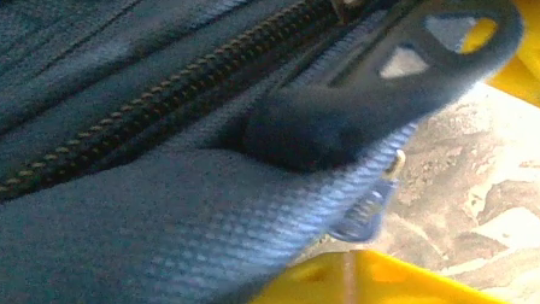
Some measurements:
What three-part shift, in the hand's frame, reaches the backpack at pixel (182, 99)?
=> Left 0.03 meters, up 0.04 meters and forward 0.01 meters
